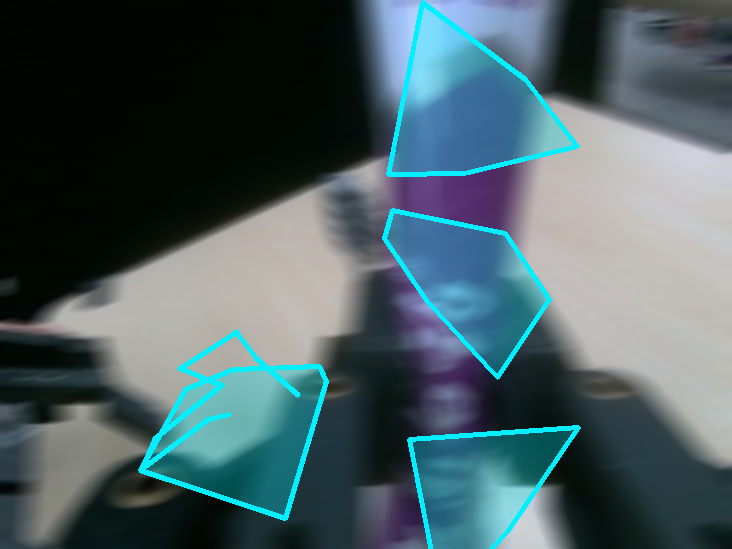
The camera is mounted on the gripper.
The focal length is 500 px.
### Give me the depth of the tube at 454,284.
72 millimeters

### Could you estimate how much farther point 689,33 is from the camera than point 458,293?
2090 millimeters

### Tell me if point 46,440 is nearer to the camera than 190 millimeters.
Nope

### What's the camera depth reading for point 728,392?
262 millimeters

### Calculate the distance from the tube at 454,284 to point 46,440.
389 millimeters

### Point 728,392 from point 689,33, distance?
2560 millimeters

